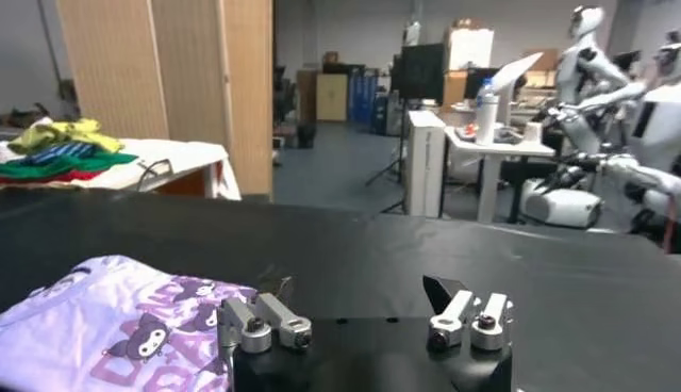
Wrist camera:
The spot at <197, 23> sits 2.19m from the camera.
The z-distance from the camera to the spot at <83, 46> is 2.16m.
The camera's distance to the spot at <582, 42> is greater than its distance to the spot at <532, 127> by 1.08m.
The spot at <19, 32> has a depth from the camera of 3.48m.
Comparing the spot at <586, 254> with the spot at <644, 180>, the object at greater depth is the spot at <644, 180>.
